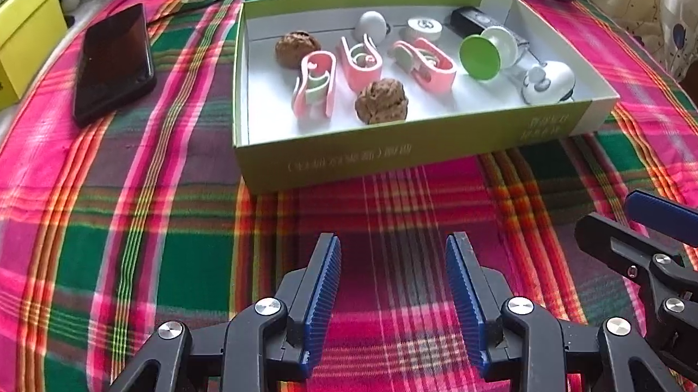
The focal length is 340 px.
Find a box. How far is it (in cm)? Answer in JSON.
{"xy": [281, 151], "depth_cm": 13.7}
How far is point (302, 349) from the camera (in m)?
0.068
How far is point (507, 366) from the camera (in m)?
0.064
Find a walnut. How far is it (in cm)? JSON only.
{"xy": [381, 102], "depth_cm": 17.0}
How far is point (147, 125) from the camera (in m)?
0.172
